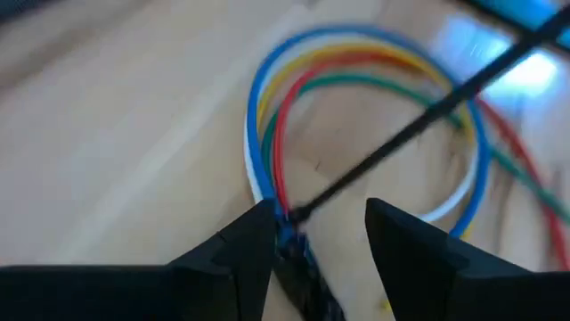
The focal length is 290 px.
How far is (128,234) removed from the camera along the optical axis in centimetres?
10.4

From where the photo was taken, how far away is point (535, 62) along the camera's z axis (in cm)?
23.6

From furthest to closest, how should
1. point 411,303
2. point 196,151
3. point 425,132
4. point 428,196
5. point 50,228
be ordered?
1. point 425,132
2. point 428,196
3. point 196,151
4. point 50,228
5. point 411,303

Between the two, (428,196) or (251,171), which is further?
(428,196)

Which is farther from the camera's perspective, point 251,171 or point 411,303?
point 251,171

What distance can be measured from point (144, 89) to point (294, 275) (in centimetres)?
10.7

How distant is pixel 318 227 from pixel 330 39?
0.12 metres

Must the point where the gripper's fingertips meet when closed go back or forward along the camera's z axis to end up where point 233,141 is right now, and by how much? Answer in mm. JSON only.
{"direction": "forward", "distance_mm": 25}

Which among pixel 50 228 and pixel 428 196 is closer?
pixel 50 228

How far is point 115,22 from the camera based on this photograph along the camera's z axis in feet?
0.48

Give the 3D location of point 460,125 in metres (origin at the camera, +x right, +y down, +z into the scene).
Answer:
(0.110, -0.024, 0.182)

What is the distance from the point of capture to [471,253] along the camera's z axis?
0.210 feet

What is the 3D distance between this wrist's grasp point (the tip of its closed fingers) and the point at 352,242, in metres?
0.03

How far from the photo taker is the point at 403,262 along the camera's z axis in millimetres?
69

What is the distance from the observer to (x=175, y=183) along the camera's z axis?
11.8cm

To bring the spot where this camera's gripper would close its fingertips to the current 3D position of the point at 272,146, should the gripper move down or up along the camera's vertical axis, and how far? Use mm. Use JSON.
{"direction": "up", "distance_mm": 27}

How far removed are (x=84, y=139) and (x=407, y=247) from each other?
124mm

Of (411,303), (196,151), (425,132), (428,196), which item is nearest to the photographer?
(411,303)

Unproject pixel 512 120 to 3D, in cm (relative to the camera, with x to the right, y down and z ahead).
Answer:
(15.5, -2.9, 19.7)

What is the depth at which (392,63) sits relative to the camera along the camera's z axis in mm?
190

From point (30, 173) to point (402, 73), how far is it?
0.656 feet

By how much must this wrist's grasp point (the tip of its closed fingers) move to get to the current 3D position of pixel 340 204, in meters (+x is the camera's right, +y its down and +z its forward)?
(0.015, 0.000, 0.025)

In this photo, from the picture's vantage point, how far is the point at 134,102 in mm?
130

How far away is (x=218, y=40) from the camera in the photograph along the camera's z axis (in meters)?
0.16

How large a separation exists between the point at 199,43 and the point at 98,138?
0.07 metres

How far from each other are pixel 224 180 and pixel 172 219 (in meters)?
0.03

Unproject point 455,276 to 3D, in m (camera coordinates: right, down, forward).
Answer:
(0.032, 0.021, 0.054)
